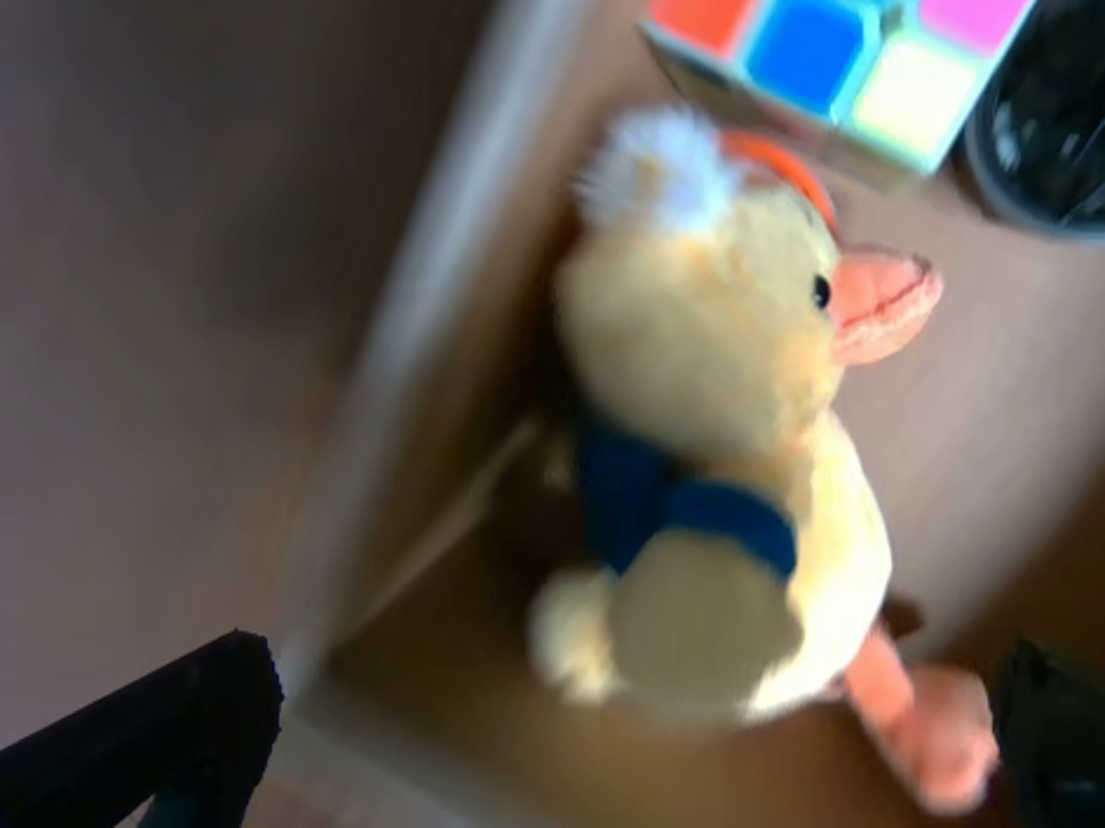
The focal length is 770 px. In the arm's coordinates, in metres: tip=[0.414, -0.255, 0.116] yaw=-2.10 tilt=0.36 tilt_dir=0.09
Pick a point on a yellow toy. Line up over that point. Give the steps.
Yellow toy: at (721, 310)
Going straight down, the gripper lands at: (660, 582)
Offset right in the image ≈ 0.007 m
Offset up in the image ≈ 0.045 m
Image right, in the arm's axes = (cos(yaw), sin(yaw)) = (cos(-2.10), sin(-2.10)) = (-0.505, -0.863)
Image up, in the arm's axes = (-sin(yaw), cos(yaw)) = (0.863, -0.505)
Move = offset right * image right + offset up * image up = 0.007 * (-0.505, -0.863) + 0.045 * (0.863, -0.505) = (0.035, -0.029) m
Goal = tip + move = (0.414, -0.255) + (0.035, -0.029) = (0.449, -0.284) m
Length of the move = sqrt(0.035^2 + (-0.029)^2) = 0.045 m
Lined up before moving (within 0.02 m)? 0.045 >= 0.02, so no
